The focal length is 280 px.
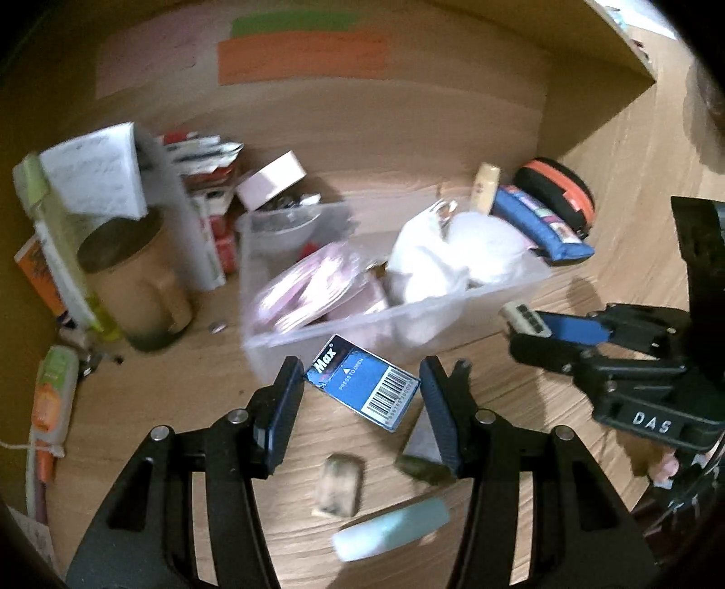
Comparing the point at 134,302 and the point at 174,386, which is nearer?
the point at 134,302

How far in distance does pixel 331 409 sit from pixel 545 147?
53.4 cm

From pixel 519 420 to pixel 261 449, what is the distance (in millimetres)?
204

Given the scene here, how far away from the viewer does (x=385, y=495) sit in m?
0.145

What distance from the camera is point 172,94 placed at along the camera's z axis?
20.7cm

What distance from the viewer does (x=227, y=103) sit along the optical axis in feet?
0.802

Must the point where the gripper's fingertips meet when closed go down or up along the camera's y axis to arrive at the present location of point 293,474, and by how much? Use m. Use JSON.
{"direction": "down", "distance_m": 0.086}

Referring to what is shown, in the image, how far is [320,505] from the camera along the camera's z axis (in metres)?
0.130

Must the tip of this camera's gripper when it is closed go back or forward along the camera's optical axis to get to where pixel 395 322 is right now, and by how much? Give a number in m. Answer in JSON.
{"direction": "forward", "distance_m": 0.043}

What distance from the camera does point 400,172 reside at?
380 mm

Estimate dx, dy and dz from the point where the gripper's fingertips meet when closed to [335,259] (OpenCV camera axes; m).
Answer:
(-0.014, -0.053, 0.022)

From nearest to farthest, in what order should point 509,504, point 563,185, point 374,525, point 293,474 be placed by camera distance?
point 509,504 < point 374,525 < point 293,474 < point 563,185

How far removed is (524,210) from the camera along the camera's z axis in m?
0.350

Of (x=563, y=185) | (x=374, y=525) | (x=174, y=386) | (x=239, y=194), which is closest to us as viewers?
(x=374, y=525)

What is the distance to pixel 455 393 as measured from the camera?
0.089 meters

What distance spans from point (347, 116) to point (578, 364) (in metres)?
0.352

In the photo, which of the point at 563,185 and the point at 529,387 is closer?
the point at 529,387

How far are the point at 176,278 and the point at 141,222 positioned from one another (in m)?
0.070

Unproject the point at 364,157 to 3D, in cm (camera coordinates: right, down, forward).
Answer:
(0.4, -18.5, 35.0)

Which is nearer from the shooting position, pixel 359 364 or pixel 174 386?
pixel 359 364

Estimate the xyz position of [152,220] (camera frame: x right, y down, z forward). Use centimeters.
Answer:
(-17.5, -6.0, 17.9)

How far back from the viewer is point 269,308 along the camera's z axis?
5.69 inches

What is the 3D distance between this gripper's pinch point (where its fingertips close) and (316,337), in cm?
3.6

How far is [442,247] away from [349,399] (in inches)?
5.37

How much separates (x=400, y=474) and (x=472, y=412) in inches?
4.49

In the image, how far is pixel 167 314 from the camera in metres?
0.198

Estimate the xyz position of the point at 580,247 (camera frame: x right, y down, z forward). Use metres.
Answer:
(0.324, -0.067, 0.315)
